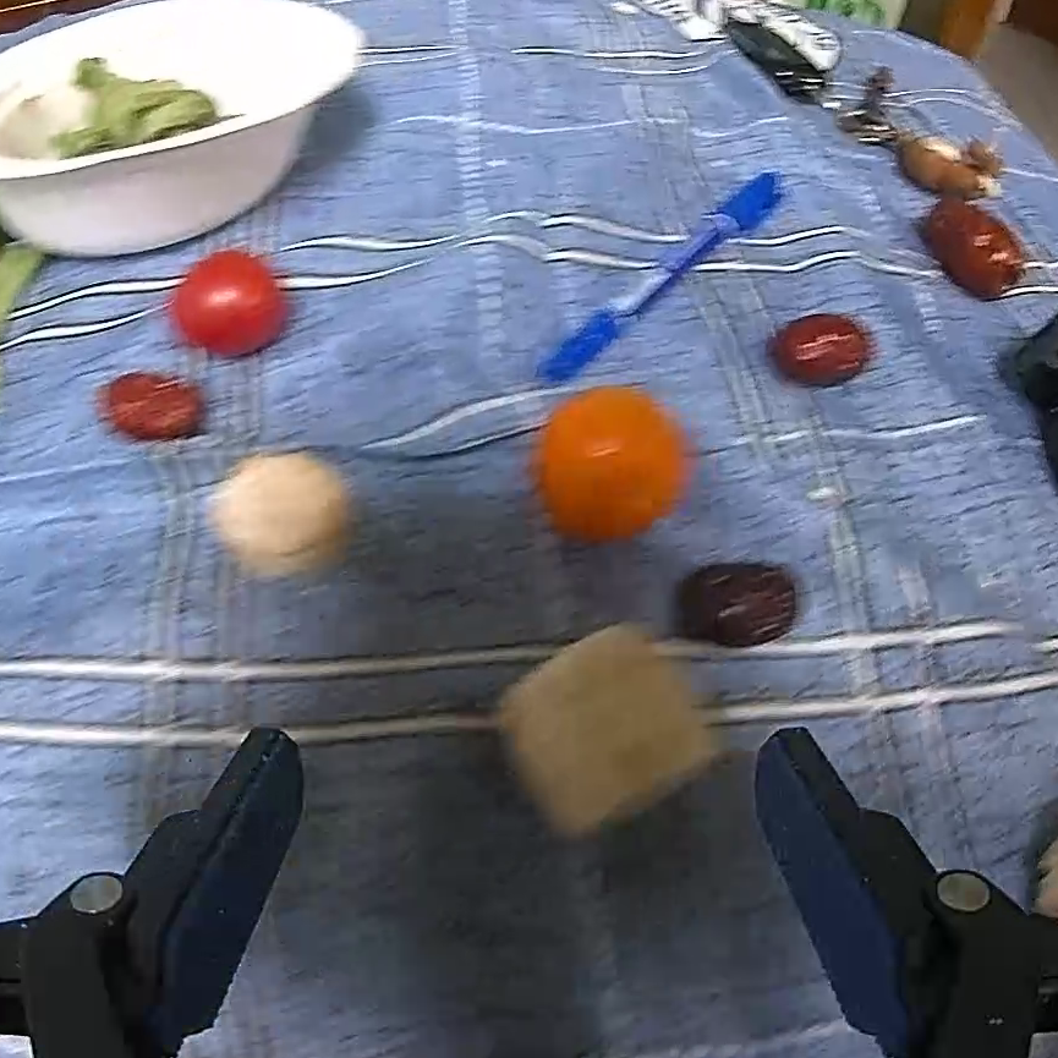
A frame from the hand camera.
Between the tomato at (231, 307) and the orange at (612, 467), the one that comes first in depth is the orange.
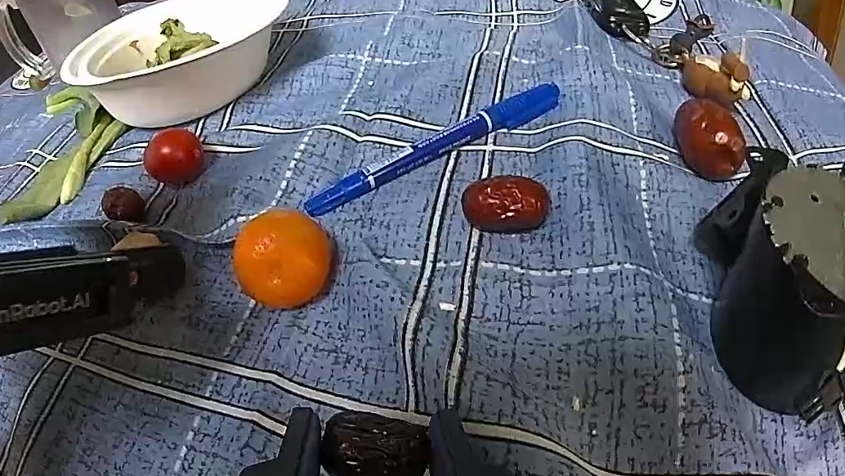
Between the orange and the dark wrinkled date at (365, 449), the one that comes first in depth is the dark wrinkled date.
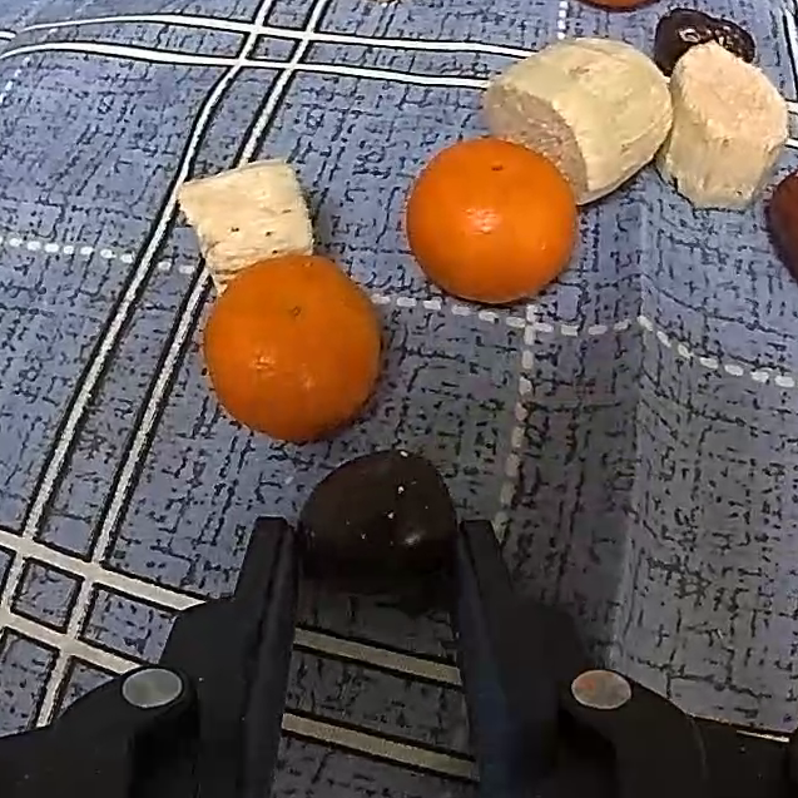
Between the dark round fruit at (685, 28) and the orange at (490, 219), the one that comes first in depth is the orange.
